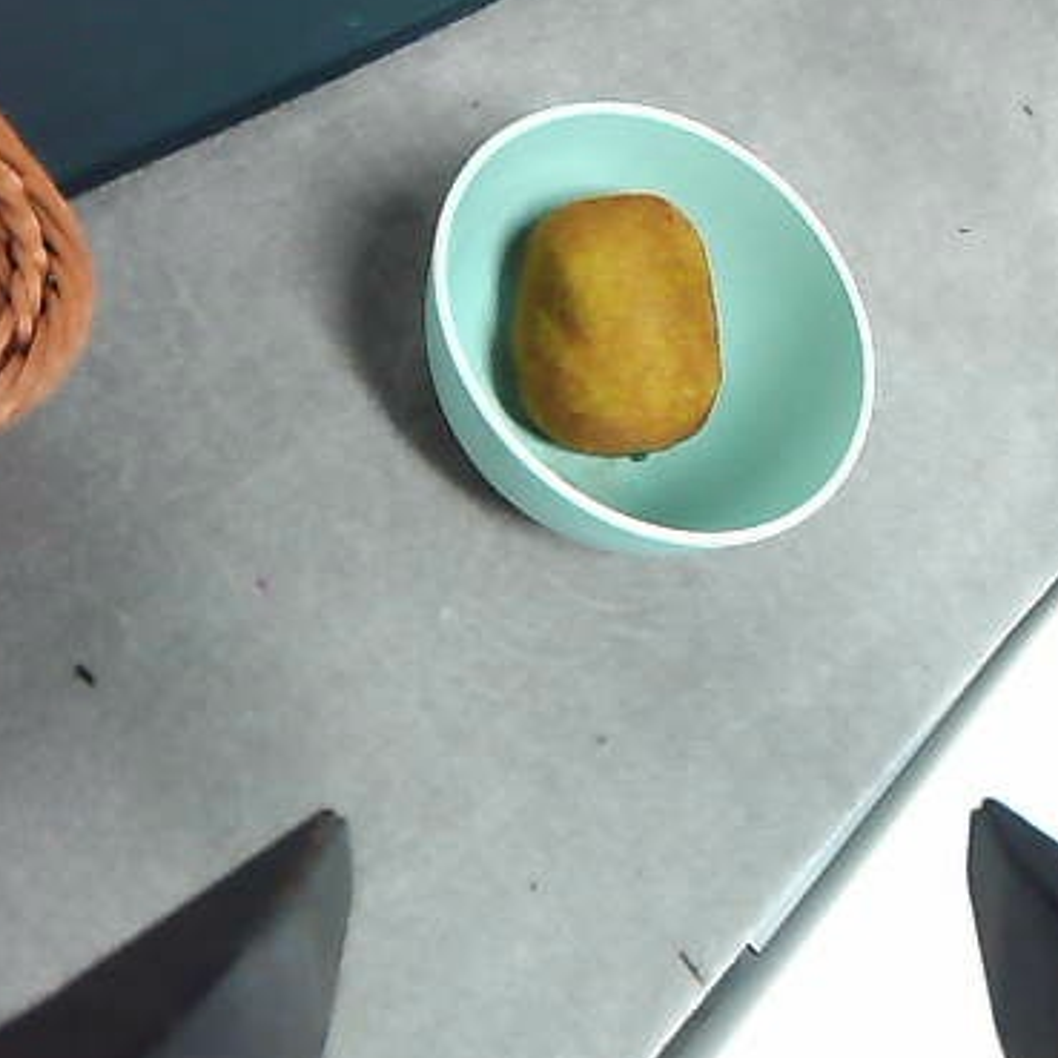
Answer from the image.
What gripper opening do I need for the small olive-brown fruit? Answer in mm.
54 mm
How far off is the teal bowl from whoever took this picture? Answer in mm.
338 mm
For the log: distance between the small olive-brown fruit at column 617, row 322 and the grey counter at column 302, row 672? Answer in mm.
114 mm
